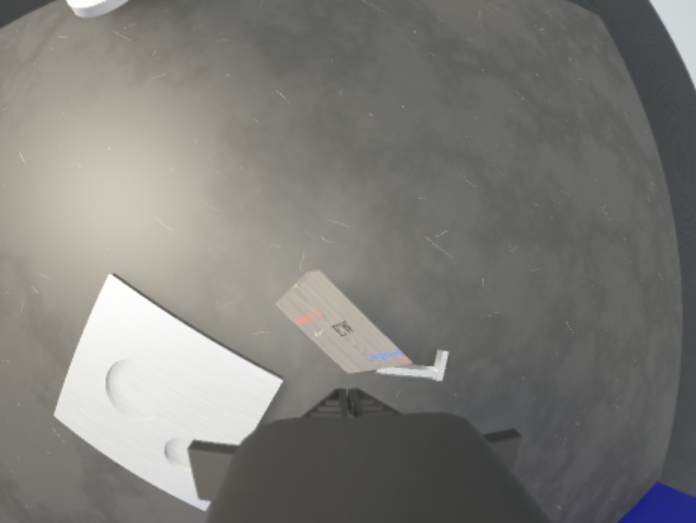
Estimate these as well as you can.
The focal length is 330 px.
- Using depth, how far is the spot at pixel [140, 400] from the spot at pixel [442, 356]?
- about 23 cm
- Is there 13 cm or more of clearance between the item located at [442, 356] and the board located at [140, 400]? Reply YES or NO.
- NO
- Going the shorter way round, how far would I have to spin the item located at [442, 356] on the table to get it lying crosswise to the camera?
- about 10 degrees
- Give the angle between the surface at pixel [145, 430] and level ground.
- about 0 degrees
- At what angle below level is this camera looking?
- about 77 degrees
